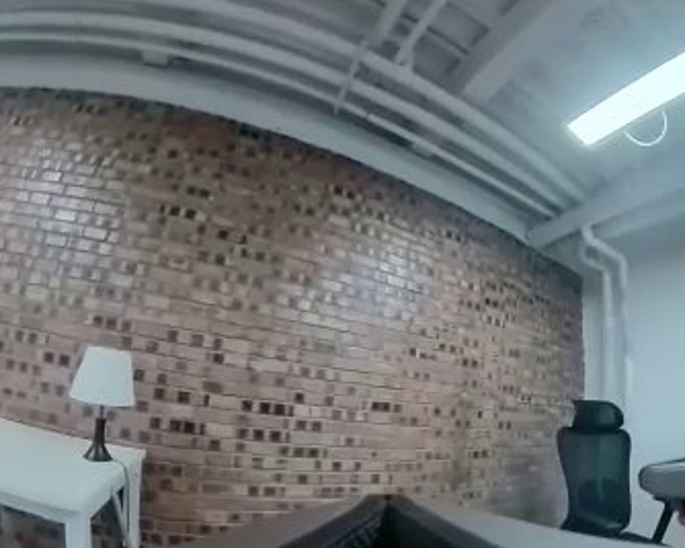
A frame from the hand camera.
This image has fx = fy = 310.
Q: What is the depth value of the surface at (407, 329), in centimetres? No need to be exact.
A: That's 158 centimetres.
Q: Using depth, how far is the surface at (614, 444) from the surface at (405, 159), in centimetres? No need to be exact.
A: Approximately 208 centimetres.
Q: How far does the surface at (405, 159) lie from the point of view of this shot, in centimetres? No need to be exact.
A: I'd estimate 196 centimetres.
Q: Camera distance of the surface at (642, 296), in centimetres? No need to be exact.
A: 176 centimetres.
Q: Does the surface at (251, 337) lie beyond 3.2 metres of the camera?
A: no
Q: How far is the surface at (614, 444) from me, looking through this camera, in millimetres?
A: Approximately 1086 millimetres.
